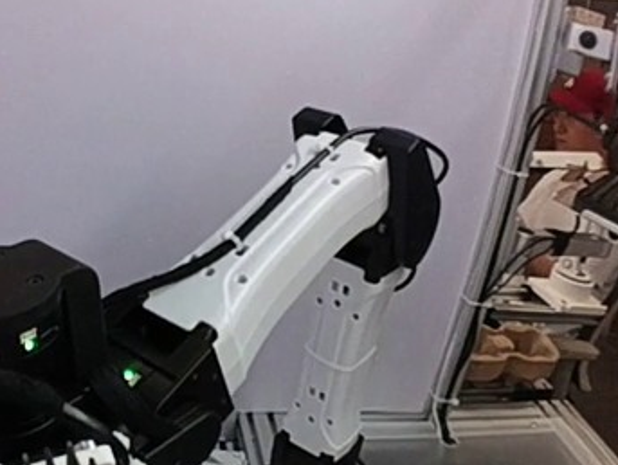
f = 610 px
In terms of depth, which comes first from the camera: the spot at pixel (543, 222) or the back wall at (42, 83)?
the back wall at (42, 83)

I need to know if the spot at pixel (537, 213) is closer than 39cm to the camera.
no

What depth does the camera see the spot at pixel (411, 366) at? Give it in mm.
about 846mm

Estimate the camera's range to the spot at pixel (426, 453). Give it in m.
about 0.794m

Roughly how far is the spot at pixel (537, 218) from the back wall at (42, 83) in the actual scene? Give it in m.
about 0.642m

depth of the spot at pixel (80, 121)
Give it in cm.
about 62.8cm

